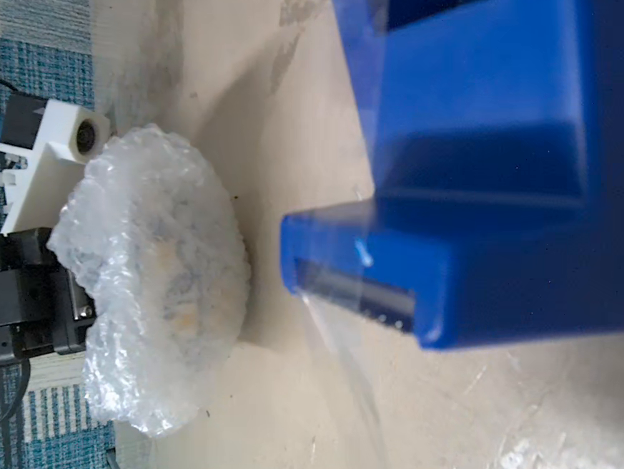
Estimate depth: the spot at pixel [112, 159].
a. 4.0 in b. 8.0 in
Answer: b
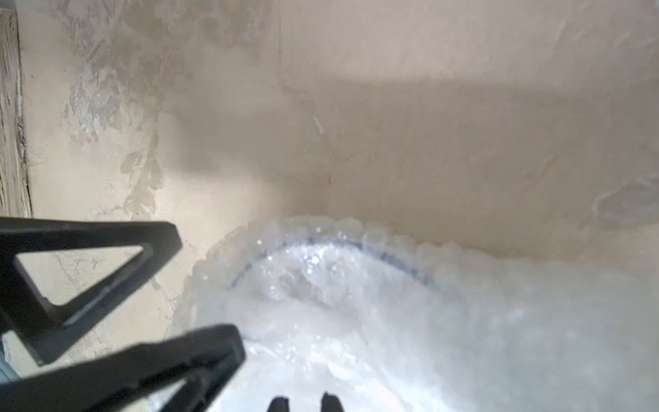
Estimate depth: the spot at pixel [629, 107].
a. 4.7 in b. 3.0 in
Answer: a
